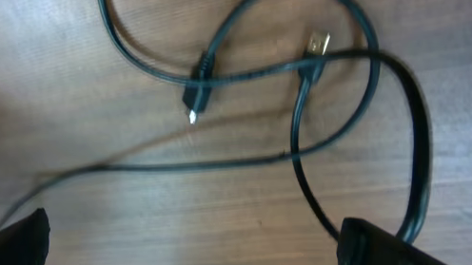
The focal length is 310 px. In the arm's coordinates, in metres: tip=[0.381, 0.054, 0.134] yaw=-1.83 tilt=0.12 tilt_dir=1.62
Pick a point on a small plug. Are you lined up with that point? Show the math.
Small plug: pixel (195, 99)
Spot straight below the gripper: (222, 79)
Error right in the image ≈ -0.019 m
Error up in the image ≈ -0.015 m
Image right, in the arm's axes = (cos(yaw), sin(yaw)) = (cos(-1.83), sin(-1.83)) = (-0.256, -0.967)
Image up, in the arm's axes = (-sin(yaw), cos(yaw)) = (0.967, -0.256)
Move = error right × image right + error up × image up = -0.019 × (-0.256, -0.967) + (-0.015) × (0.967, -0.256) = (-0.010, 0.022) m
Goal = tip + move = (0.381, 0.054) + (-0.010, 0.022) = (0.371, 0.076) m
Distance to move = √((-0.010)² + 0.022²) = 0.024 m
Lined up (within 0.02 m)? 0.024 ≥ 0.02, so no
